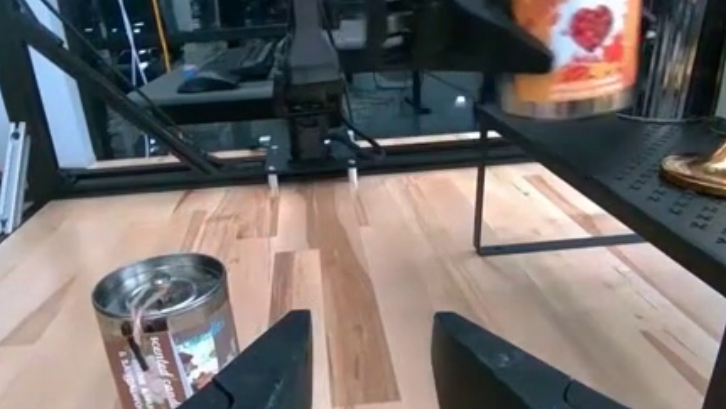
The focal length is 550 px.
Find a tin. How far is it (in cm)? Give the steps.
Pixel: (162, 311)
Endpoints: (106, 355), (233, 321)
Apparent size = √((233 - 106)² + (355 - 321)²) = 131 px
Physical size ≈ 7.1 cm
Distance from the camera = focal length · physical size / apparent size = 550 · 7.1 / 131 = 29.8 cm
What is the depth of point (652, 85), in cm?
37.0
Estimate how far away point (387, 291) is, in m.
0.481
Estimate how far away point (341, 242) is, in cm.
58.3
